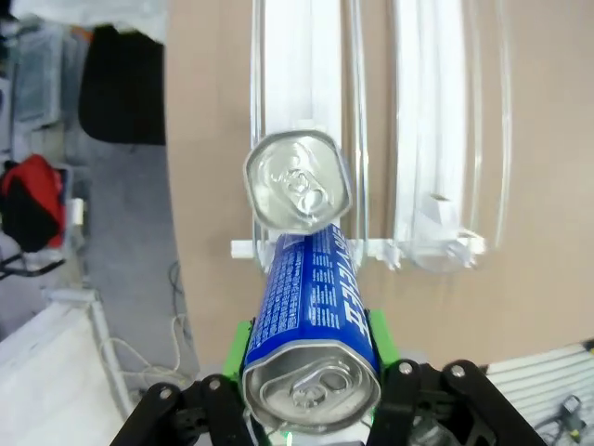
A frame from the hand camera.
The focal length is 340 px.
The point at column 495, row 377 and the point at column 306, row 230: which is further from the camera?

point at column 495, row 377

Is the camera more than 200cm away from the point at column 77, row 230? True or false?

False

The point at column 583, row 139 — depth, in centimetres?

27.4

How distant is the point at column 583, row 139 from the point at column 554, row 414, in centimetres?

67.3

